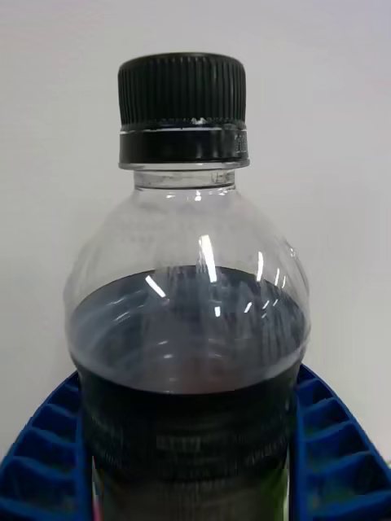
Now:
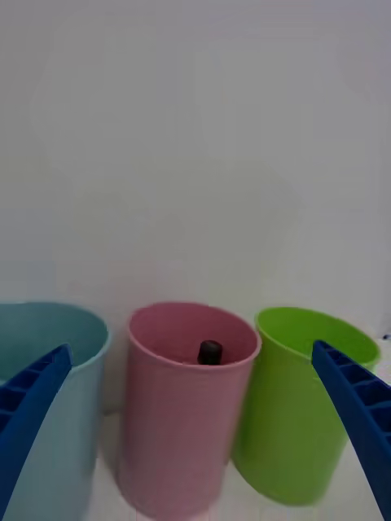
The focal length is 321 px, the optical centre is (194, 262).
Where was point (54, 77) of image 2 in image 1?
out of view
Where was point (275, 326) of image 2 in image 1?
out of view
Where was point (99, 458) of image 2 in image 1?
out of view
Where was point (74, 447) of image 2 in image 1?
out of view
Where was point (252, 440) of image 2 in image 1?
out of view
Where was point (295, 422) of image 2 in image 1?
out of view
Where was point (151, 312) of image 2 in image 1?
out of view
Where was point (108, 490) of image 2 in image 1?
out of view
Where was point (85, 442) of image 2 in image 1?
out of view
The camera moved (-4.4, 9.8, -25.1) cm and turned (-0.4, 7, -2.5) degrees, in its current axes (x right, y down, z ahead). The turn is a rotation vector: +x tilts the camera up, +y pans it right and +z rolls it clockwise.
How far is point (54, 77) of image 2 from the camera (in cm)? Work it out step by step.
Match in image 1: out of view, so can't triangulate
Depth by eye ≈ 36.0 cm
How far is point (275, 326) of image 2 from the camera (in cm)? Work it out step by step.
Match in image 1: out of view, so can't triangulate
Depth by eye ≈ 49.7 cm
